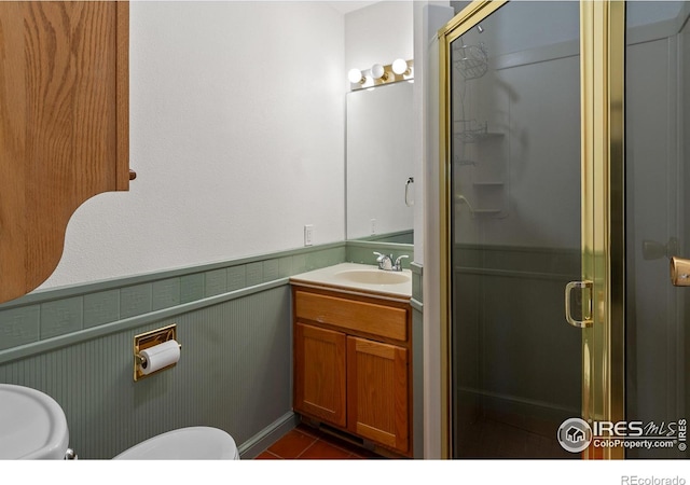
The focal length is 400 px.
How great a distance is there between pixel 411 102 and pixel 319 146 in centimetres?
58

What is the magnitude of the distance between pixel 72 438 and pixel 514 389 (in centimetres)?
138

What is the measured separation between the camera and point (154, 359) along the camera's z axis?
1.43 meters

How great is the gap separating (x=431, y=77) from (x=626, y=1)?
71cm

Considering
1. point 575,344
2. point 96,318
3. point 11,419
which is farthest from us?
point 96,318

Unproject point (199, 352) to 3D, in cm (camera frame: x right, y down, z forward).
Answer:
(-60, 46, 168)

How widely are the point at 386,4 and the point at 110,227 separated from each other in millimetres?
1939

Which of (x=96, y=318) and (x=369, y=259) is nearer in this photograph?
(x=96, y=318)

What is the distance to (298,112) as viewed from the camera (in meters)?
2.18

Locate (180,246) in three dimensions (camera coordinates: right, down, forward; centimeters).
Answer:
(-65, 2, 161)

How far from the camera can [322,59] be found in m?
2.35

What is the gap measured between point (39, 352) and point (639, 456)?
5.21 ft

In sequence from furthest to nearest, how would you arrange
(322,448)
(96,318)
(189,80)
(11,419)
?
(322,448) → (189,80) → (96,318) → (11,419)

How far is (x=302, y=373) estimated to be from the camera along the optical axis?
212cm

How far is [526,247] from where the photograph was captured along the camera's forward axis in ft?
3.59

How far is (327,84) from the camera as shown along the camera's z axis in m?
2.39

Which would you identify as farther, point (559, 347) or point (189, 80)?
point (189, 80)

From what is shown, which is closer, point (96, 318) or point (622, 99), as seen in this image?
point (622, 99)

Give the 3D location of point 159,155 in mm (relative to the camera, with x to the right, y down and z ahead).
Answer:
(-696, -325, 1513)

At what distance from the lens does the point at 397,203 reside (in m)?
2.38

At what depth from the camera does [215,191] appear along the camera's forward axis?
1.75 m

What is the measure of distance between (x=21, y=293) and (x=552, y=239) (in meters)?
1.04

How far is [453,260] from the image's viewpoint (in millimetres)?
1448
